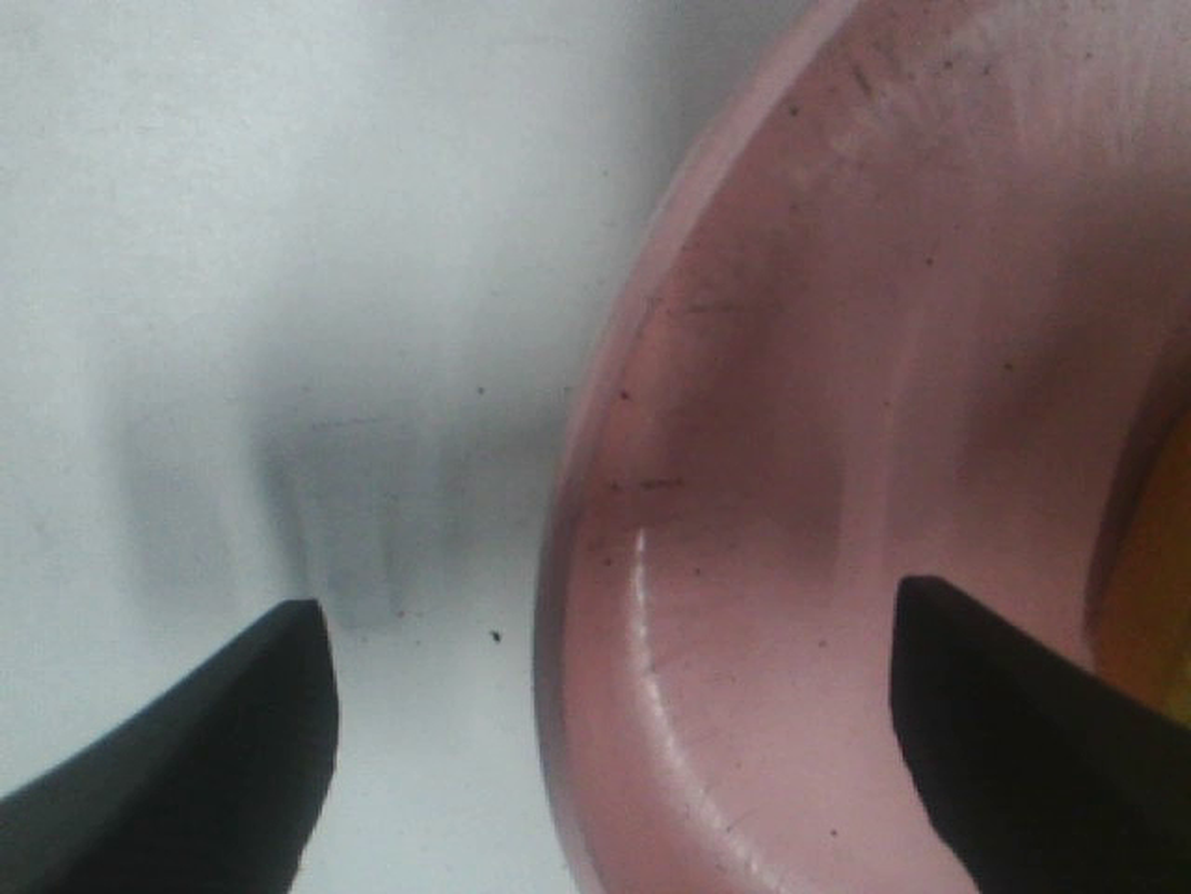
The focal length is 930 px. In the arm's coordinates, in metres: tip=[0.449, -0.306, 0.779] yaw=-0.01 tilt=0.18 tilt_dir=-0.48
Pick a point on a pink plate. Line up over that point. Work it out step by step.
Pink plate: pixel (896, 352)
Where the gripper would land: (580, 593)
Gap right in the picture ≈ 0.044 m
Gap up in the picture ≈ 0.033 m
Picture right, in the arm's axes = (cos(yaw), sin(yaw)) = (cos(-0.01), sin(-0.01)) = (1.000, -0.010)
Picture up, in the arm's axes = (-sin(yaw), cos(yaw)) = (0.010, 1.000)
Move = gap right × picture right + gap up × picture up = 0.044 × (1.000, -0.010) + 0.033 × (0.010, 1.000) = (0.044, 0.033) m
Goal = tip + move = (0.449, -0.306) + (0.044, 0.033) = (0.493, -0.273) m
Length of the move = √(0.044² + 0.033²) = 0.055 m
Lined up to begin with (within 0.02 m)? 0.055 ≥ 0.02, so no
